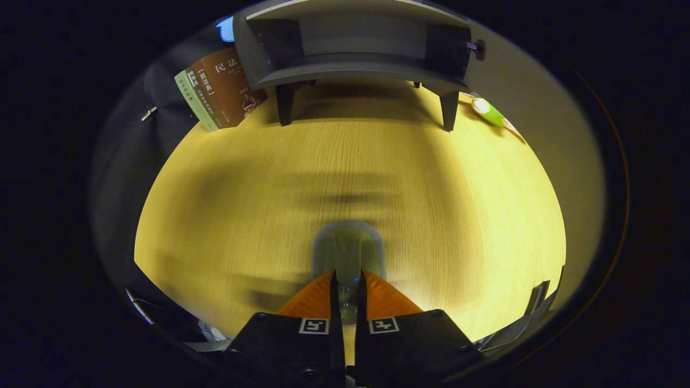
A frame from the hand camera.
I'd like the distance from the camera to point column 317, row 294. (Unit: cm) About 10 centimeters.
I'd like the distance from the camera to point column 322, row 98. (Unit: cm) About 35 centimeters.
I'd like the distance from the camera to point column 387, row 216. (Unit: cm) About 22 centimeters.
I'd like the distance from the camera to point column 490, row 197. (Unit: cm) About 22 centimeters.
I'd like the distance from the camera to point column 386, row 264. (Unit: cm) About 19 centimeters.
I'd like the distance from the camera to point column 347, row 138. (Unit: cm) About 28 centimeters.
